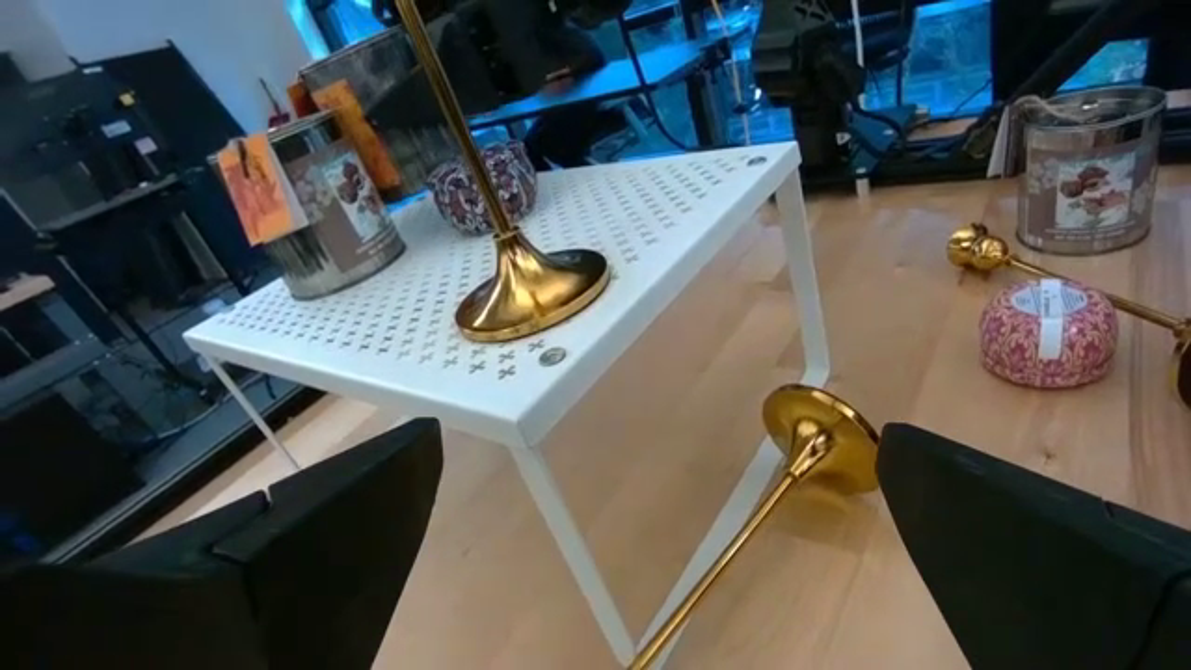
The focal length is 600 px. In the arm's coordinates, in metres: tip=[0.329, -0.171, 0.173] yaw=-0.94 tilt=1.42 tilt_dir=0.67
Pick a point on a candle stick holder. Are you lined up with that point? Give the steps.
Candle stick holder: pixel (548, 285)
Where the gripper would land if it went straight down: below the picture
Error right in the picture ~ -0.037 m
Error up in the picture ~ 0.131 m
Picture right, in the arm's axes = (cos(yaw), sin(yaw)) = (cos(-0.94), sin(-0.94)) = (0.590, -0.808)
Picture up, in the arm's axes = (-sin(yaw), cos(yaw)) = (0.808, 0.590)
Move = error right * picture right + error up * picture up = -0.037 * (0.590, -0.808) + 0.131 * (0.808, 0.590) = (0.084, 0.107) m
Target = tip + move = (0.329, -0.171) + (0.084, 0.107) = (0.413, -0.064) m
Length of the move = sqrt(0.084**2 + 0.107**2) = 0.136 m
Lined up (within 0.02 m)? 0.136 >= 0.02, so no
